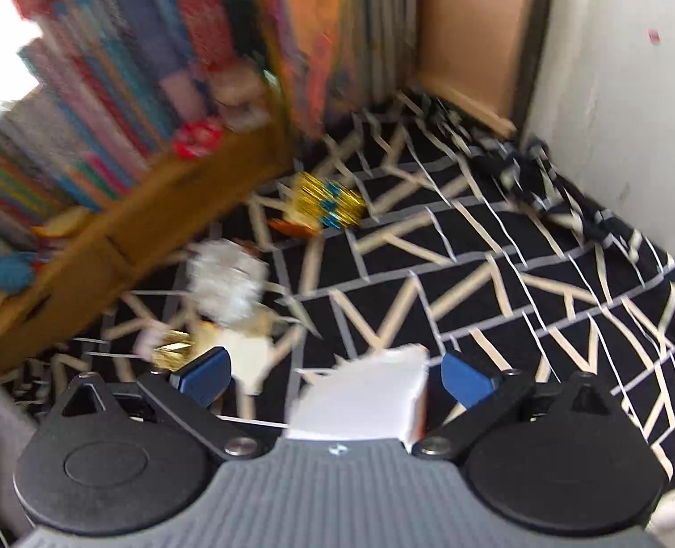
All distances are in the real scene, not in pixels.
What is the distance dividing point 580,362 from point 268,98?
40.6 cm

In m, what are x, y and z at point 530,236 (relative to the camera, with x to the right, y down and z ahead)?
(0.206, -0.040, 0.312)

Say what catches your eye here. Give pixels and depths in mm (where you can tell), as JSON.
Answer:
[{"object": "small gold scrap", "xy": [171, 349], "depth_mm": 265}, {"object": "white wall", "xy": [611, 97]}, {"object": "crumpled white wad", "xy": [227, 285], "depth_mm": 287}, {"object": "brown board", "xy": [468, 52], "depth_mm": 306}, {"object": "black patterned cloth", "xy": [499, 253], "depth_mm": 303}, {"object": "wooden shelf", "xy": [133, 236], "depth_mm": 313}]

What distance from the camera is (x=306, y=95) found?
0.33 m

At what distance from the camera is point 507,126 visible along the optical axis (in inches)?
12.80

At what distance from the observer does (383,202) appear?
0.36 m

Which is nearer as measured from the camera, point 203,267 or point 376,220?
point 203,267

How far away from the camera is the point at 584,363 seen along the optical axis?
230 millimetres

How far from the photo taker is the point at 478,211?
33.4 centimetres

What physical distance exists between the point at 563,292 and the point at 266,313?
284mm

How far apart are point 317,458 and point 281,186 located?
13.52 inches

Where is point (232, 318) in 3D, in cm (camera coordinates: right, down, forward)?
(-8.9, 3.8, 27.3)

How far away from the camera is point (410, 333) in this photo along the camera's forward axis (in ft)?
0.89

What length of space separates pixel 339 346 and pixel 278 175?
216 millimetres

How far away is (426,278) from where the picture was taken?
29.7 centimetres

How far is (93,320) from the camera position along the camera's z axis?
302 millimetres

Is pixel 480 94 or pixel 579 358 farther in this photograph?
pixel 480 94
